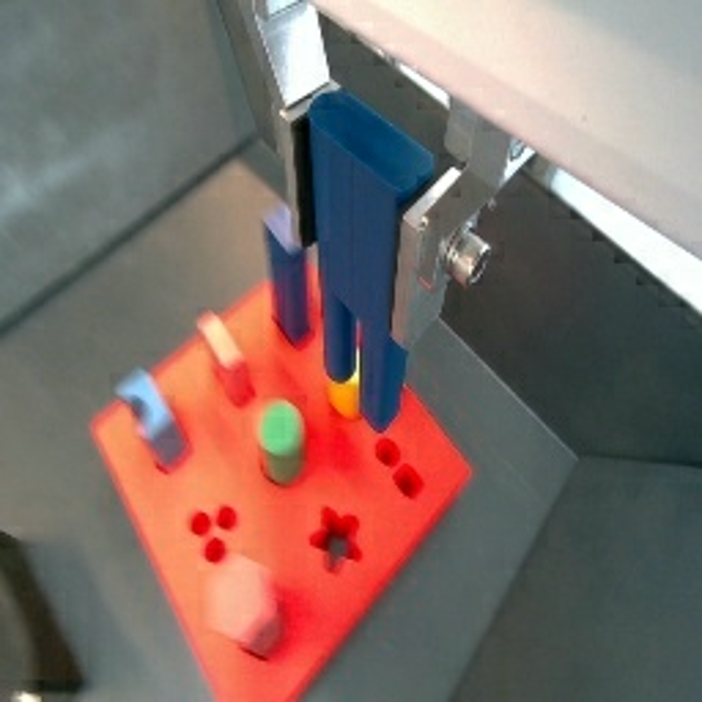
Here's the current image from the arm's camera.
1. Of the surface at x=190, y=632 and the surface at x=418, y=215, which sits deeper in the scene?
A: the surface at x=418, y=215
B: the surface at x=190, y=632
B
2. Which object has the greater depth, the surface at x=368, y=319 or the surface at x=659, y=404?
A: the surface at x=368, y=319
B: the surface at x=659, y=404
B
3. What's the z-distance of the surface at x=612, y=366 from the camera?
A: 36 centimeters
B: 18 centimeters
A
